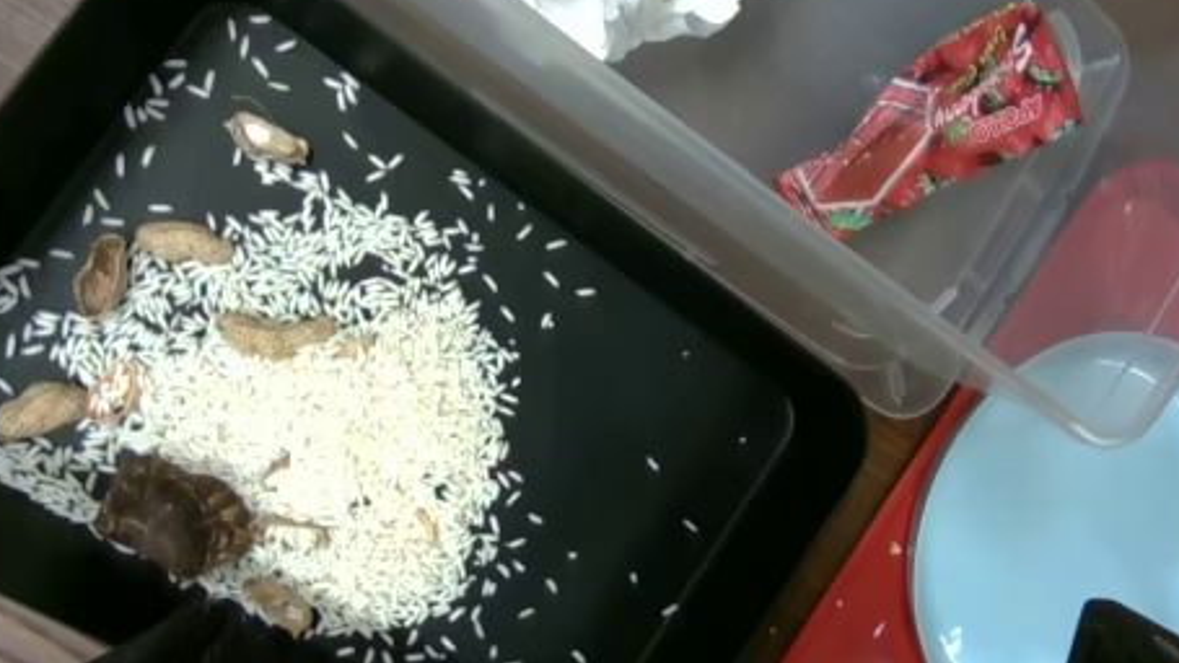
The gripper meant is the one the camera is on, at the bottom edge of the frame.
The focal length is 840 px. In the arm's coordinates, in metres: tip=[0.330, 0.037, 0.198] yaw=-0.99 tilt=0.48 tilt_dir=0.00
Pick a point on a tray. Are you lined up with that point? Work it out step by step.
Tray: at (680, 426)
Where the gripper would land: (501, 407)
Offset right in the image ≈ 0.065 m
Offset up in the image ≈ -0.008 m
Image right, in the arm's axes = (cos(yaw), sin(yaw)) = (cos(-0.99), sin(-0.99)) = (0.549, -0.836)
Image up, in the arm's axes = (-sin(yaw), cos(yaw)) = (0.836, 0.549)
Move = offset right · image right + offset up · image up = 0.065 · (0.549, -0.836) + (-0.008) · (0.836, 0.549) = (0.029, -0.059) m
Target = tip + move = (0.330, 0.037) + (0.029, -0.059) = (0.359, -0.022) m
Distance to move = √(0.029² + (-0.059)²) = 0.066 m
Lined up (within 0.02 m)? 0.066 ≥ 0.02, so no
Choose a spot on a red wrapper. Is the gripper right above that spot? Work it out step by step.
Red wrapper: at (980, 102)
Where the gripper would land: (501, 407)
Offset right in the image ≈ 0.178 m
Offset up in the image ≈ 0.115 m
Image right, in the arm's axes = (cos(yaw), sin(yaw)) = (cos(-0.99), sin(-0.99)) = (0.549, -0.836)
Image up, in the arm's axes = (-sin(yaw), cos(yaw)) = (0.836, 0.549)
Move = offset right · image right + offset up · image up = 0.178 · (0.549, -0.836) + 0.115 · (0.836, 0.549) = (0.194, -0.086) m
Target = tip + move = (0.330, 0.037) + (0.194, -0.086) = (0.524, -0.049) m
Distance to move = √(0.194² + (-0.086)²) = 0.212 m
Lined up (within 0.02 m)? 0.212 ≥ 0.02, so no
